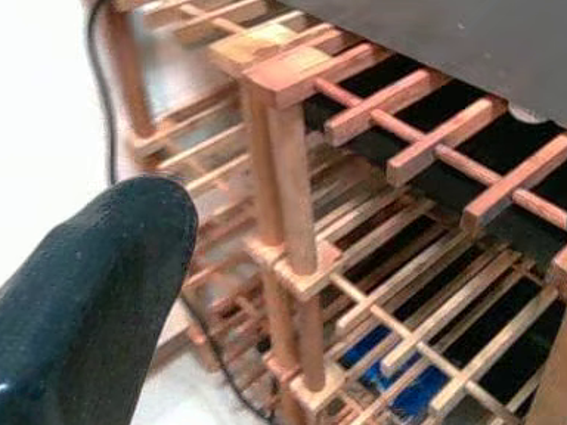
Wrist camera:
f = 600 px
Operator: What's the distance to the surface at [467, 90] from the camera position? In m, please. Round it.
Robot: 0.37 m or so.
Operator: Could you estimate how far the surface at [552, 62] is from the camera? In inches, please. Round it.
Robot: The depth is 11 in.
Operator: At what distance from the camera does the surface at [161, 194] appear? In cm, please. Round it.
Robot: I'd estimate 9 cm.
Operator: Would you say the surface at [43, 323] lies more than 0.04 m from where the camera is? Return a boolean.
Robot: true
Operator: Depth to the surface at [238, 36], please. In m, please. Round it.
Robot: Roughly 0.43 m from the viewpoint.
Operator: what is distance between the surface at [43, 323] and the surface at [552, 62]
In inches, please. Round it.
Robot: It's about 12 in.
